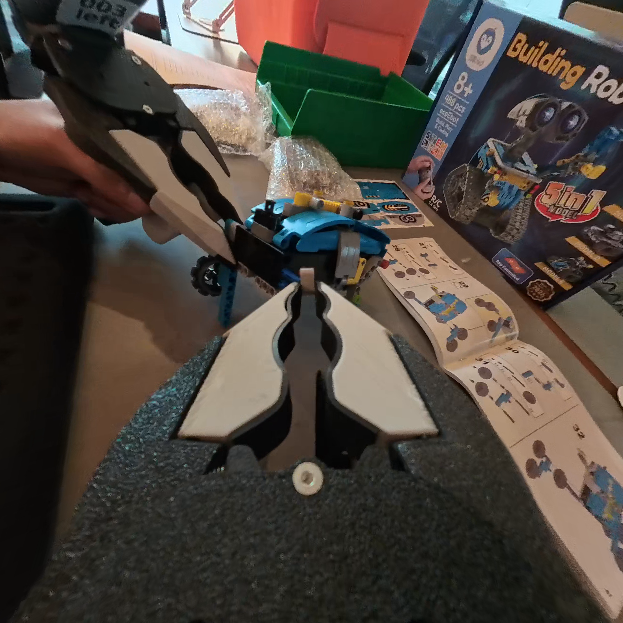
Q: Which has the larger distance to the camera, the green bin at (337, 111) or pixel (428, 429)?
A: green bin at (337, 111)
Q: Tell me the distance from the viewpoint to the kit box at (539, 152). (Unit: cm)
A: 30.7
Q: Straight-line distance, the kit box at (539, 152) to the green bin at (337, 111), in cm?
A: 26.4
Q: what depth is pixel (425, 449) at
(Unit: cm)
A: 6.0
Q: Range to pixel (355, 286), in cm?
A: 20.9
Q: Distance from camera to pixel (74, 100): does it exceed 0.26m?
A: No
